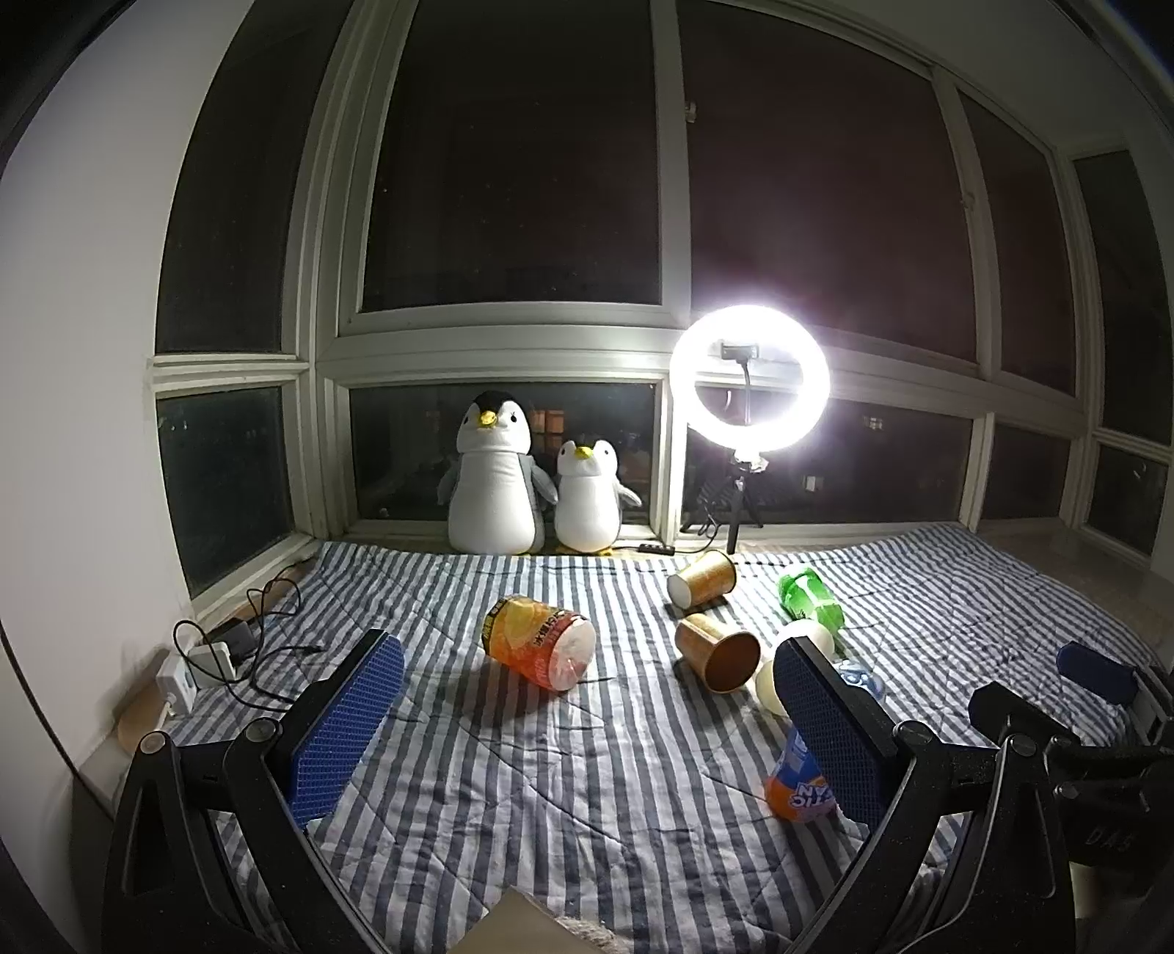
<question>If someone said the orange printed cup near x=548, y=643 is farther from the camera than the brown paper cup near x=711, y=574, would they be right or wrong?</question>
<answer>Wrong</answer>
<question>Applying a synthetic depth-of-field filter focused right near the lens, which would lose more detail, the brown paper cup near x=711, y=574 or the orange printed cup near x=548, y=643?</question>
<answer>The brown paper cup</answer>
